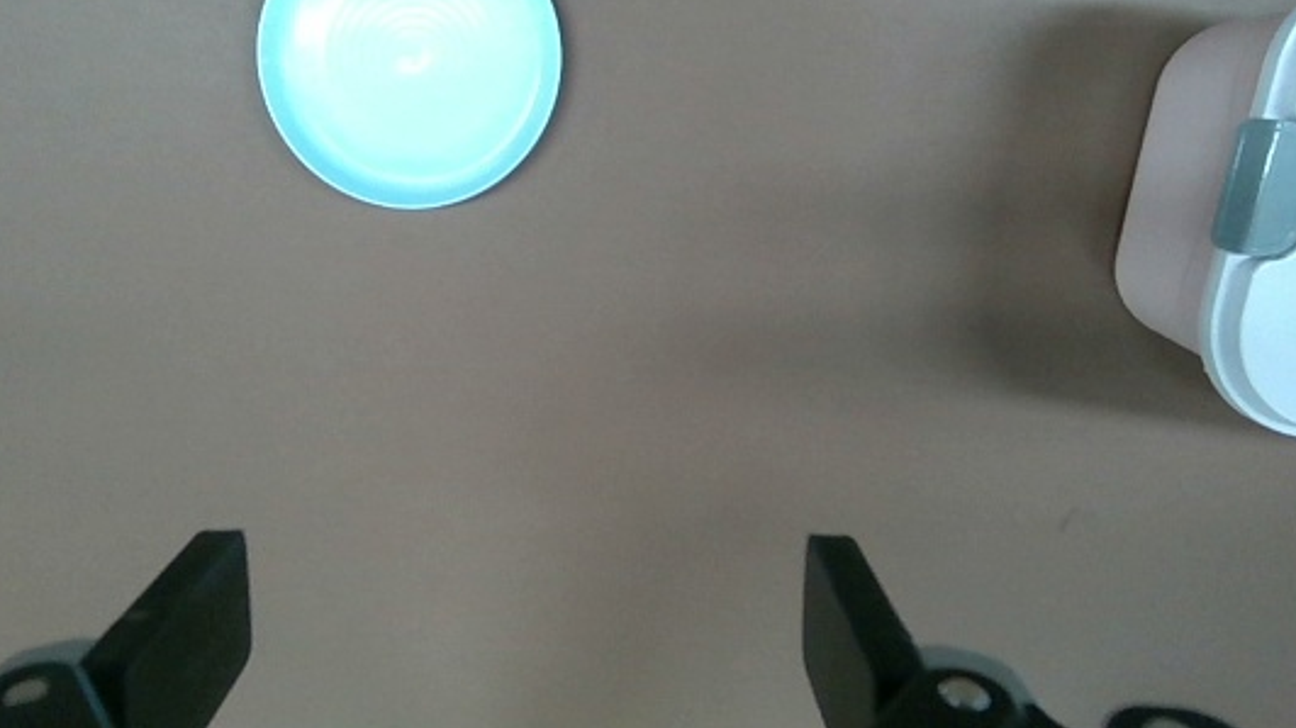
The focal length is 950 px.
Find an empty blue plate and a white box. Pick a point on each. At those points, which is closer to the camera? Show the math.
Empty blue plate: at (410, 54), depth: about 58.3 cm
White box: at (1287, 342), depth: about 45.5 cm
Depths: 45.5 < 58.3
Answer: white box
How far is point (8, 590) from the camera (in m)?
0.647
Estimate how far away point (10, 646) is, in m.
0.653
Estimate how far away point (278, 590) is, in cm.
64.4
